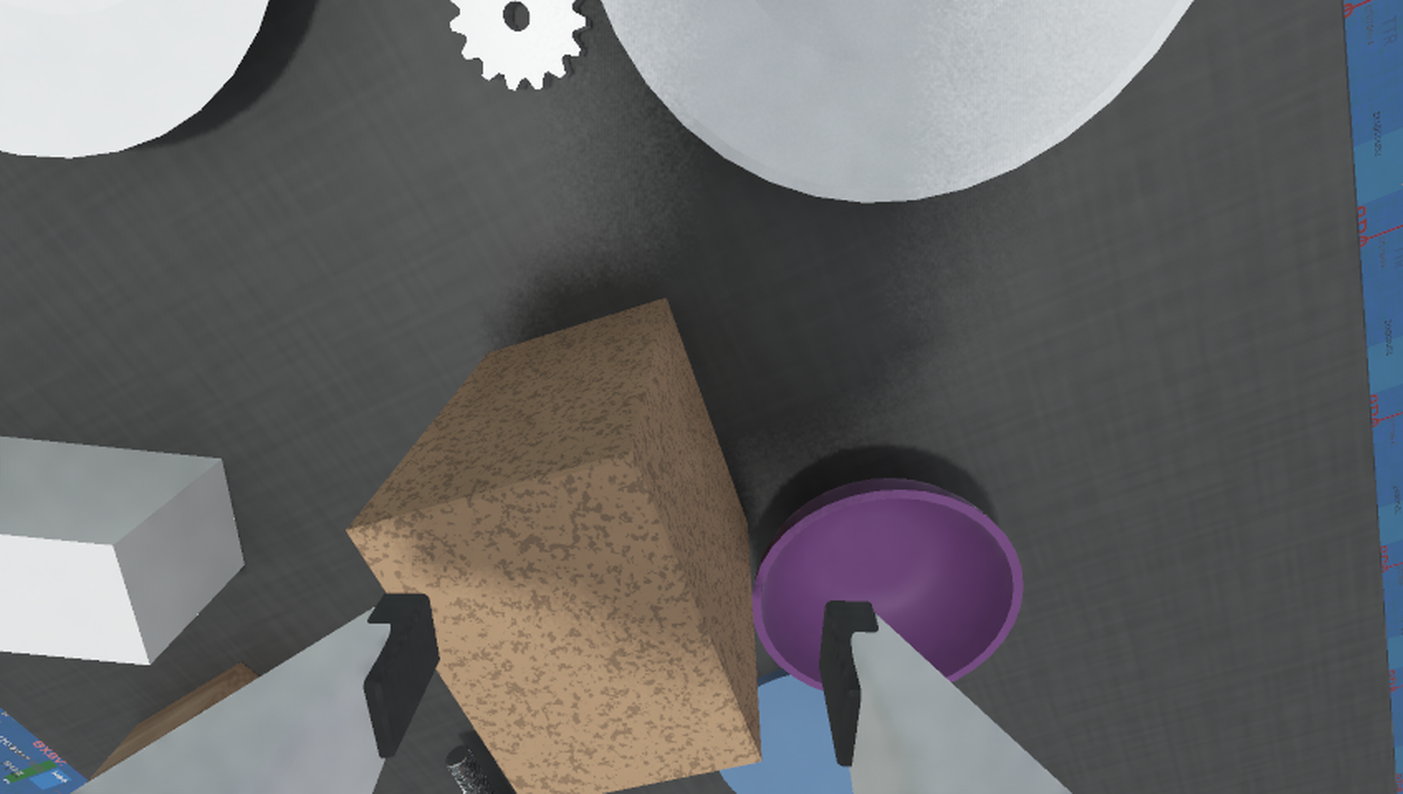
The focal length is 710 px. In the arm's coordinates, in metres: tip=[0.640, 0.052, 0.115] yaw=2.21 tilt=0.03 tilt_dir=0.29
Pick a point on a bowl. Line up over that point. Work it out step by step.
Bowl: pixel (894, 568)
Going straight down, the gripper lands at: (678, 318)
Gap right in the picture ~ 0.075 m
Gap up in the picture ~ -0.090 m
Picture right, in the arm's axes = (cos(yaw), sin(yaw)) = (cos(2.21), sin(2.21)) = (-0.597, 0.803)
Picture up, in the arm's axes = (-sin(yaw), cos(yaw)) = (-0.803, -0.597)
Move = gap right * picture right + gap up * picture up = 0.075 * (-0.597, 0.803) + (-0.090) * (-0.803, -0.597) = (0.027, 0.114) m
Goal = tip + move = (0.640, 0.052) + (0.027, 0.114) = (0.667, 0.166) m
Distance to move = sqrt(0.027**2 + 0.114**2) = 0.117 m
Lined up before moving (within 0.02 m)? 0.117 >= 0.02, so no
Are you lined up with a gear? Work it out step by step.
Gear: pixel (526, 45)
Going straight down, the gripper lands at: (678, 318)
Gap right in the picture ~ -0.037 m
Gap up in the picture ~ 0.074 m
Picture right, in the arm's axes = (cos(yaw), sin(yaw)) = (cos(2.21), sin(2.21)) = (-0.597, 0.803)
Picture up, in the arm's axes = (-sin(yaw), cos(yaw)) = (-0.803, -0.597)
Move = gap right * picture right + gap up * picture up = -0.037 * (-0.597, 0.803) + 0.074 * (-0.803, -0.597) = (-0.037, -0.074) m
Goal = tip + move = (0.640, 0.052) + (-0.037, -0.074) = (0.603, -0.022) m
Distance to move = sqrt((-0.037)**2 + (-0.074)**2) = 0.083 m
Lined up (within 0.02 m)? 0.083 >= 0.02, so no
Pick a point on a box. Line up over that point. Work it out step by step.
Box: pixel (581, 561)
Going straight down, the gripper lands at: (678, 318)
Gap right in the picture ~ -0.015 m
Gap up in the picture ~ -0.018 m
Picture right, in the arm's axes = (cos(yaw), sin(yaw)) = (cos(2.21), sin(2.21)) = (-0.597, 0.803)
Picture up, in the arm's axes = (-sin(yaw), cos(yaw)) = (-0.803, -0.597)
Move = gap right * picture right + gap up * picture up = -0.015 * (-0.597, 0.803) + (-0.018) * (-0.803, -0.597) = (0.023, -0.001) m
Goal = tip + move = (0.640, 0.052) + (0.023, -0.001) = (0.663, 0.051) m
Distance to move = sqrt(0.023**2 + (-0.001)**2) = 0.023 m
Lined up before moving (within 0.02 m)? 0.023 >= 0.02, so no
